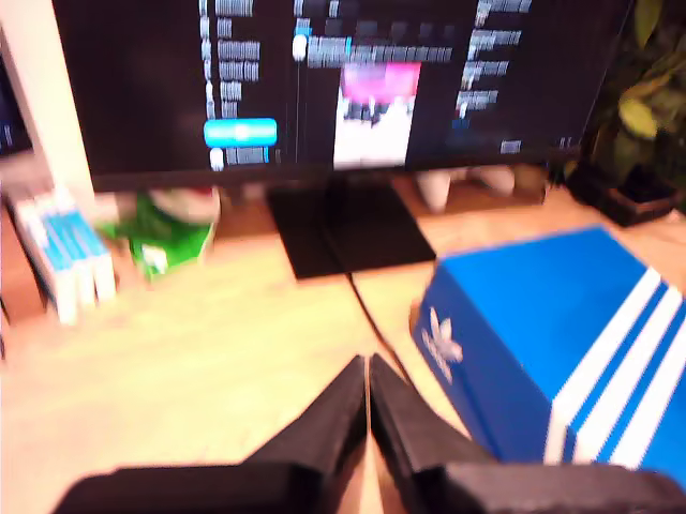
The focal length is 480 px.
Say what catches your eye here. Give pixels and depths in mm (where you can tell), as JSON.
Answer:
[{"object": "black cable", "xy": [368, 315]}, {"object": "shoebox", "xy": [557, 333], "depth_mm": 384}]

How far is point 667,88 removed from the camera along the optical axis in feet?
1.97

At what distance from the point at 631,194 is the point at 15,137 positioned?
2.570 ft

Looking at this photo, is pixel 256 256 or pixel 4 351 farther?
pixel 256 256

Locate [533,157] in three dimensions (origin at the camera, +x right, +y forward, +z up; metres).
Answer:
(0.218, 0.598, 0.134)

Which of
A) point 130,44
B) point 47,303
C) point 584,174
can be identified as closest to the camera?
point 130,44

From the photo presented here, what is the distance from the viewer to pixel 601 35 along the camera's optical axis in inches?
20.70

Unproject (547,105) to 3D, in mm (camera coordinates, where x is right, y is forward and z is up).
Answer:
(219, 557, 185)

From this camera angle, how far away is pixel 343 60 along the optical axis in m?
0.45

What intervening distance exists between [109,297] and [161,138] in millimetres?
176

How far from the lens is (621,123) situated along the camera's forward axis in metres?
0.62

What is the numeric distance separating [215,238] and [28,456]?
0.29 metres

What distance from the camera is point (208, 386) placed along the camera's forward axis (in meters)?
0.44

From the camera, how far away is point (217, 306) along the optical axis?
0.51 metres

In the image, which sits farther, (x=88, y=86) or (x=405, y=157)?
(x=405, y=157)

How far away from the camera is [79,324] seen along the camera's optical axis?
0.47 meters

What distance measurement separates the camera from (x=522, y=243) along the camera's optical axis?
0.47 metres

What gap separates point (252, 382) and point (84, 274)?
0.19 m
